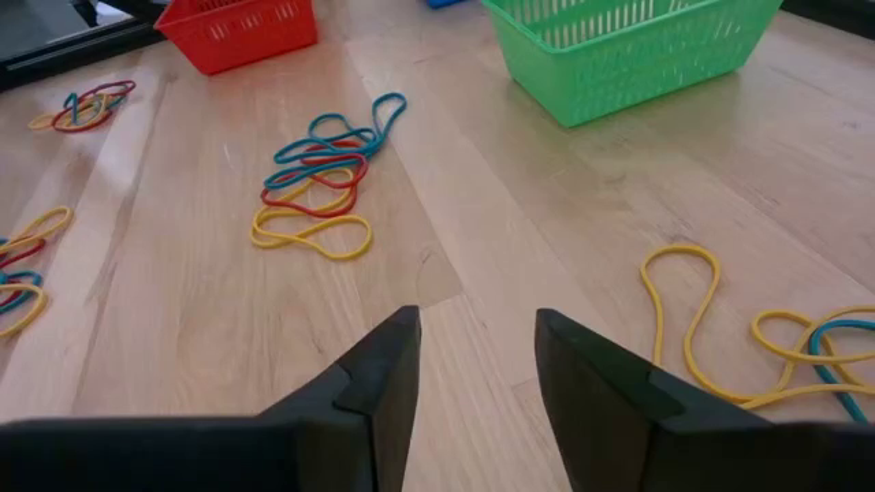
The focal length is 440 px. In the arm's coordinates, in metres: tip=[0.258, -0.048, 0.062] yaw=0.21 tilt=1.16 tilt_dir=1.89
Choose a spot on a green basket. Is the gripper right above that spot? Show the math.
Green basket: pixel (599, 53)
Where the gripper would land: (513, 435)
Gap right in the picture: about 0.070 m
Gap up in the picture: about 0.169 m
Picture right, in the arm's axes = (cos(yaw), sin(yaw)) = (cos(0.21), sin(0.21)) = (0.978, 0.208)
Picture up, in the arm's axes = (-sin(yaw), cos(yaw)) = (-0.208, 0.978)
Move = gap right * picture right + gap up * picture up = 0.070 * (0.978, 0.208) + 0.169 * (-0.208, 0.978) = (0.033, 0.180) m
New position = tip + move = (0.258, -0.048) + (0.033, 0.180) = (0.291, 0.132) m
Length of the move = sqrt(0.033^2 + 0.180^2) = 0.183 m
Lined up (within 0.02 m)? 0.183 >= 0.02, so no
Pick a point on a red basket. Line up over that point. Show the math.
Red basket: pixel (229, 33)
Where the gripper would land: (513, 435)
Gap right in the picture: about -0.224 m
Gap up in the picture: about 0.380 m
Picture right, in the arm's axes = (cos(yaw), sin(yaw)) = (cos(0.21), sin(0.21)) = (0.978, 0.208)
Picture up, in the arm's axes = (-sin(yaw), cos(yaw)) = (-0.208, 0.978)
Move = gap right * picture right + gap up * picture up = -0.224 * (0.978, 0.208) + 0.380 * (-0.208, 0.978) = (-0.298, 0.325) m
New position = tip + move = (0.258, -0.048) + (-0.298, 0.325) = (-0.040, 0.277) m
Length of the move = sqrt((-0.298)^2 + 0.325^2) = 0.441 m
Lined up before moving (within 0.02 m)? 0.441 >= 0.02, so no
